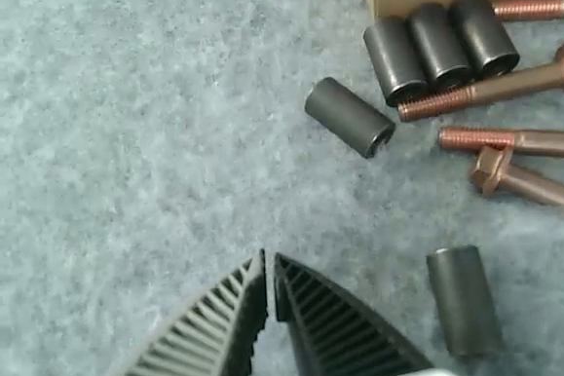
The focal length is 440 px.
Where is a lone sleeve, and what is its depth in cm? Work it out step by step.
Pixel: (466, 301)
Endpoints: (449, 249), (478, 356)
Size in the image = √((478 − 449)² + (356 − 249)²) = 111 px
Real size ≈ 3.3 cm
Distance from the camera = focal length × real size / size in the image = 440 × 3.3 / 111 = 13.1 cm
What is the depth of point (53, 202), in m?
0.182
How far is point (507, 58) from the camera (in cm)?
15.5
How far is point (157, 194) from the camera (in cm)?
17.7
